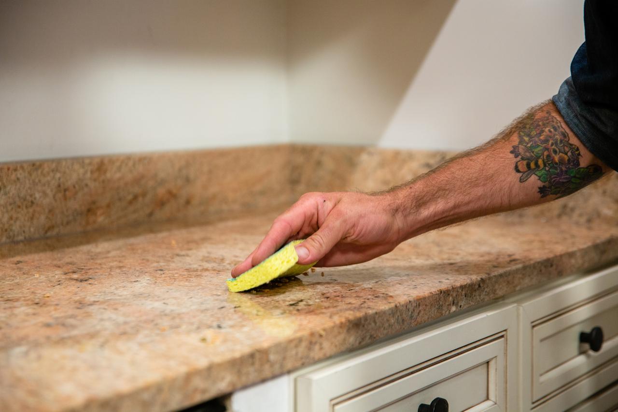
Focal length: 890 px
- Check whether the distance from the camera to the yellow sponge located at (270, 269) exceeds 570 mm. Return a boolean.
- true
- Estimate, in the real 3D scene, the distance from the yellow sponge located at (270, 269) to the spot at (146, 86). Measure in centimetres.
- ~55 cm
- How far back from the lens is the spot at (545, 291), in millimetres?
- It's 1078 mm away.
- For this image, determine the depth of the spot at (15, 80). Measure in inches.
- Looks like 47 in.
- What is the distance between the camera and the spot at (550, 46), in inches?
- Roughly 50 in.
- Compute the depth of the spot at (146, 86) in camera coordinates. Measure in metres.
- Maybe 1.36 m.
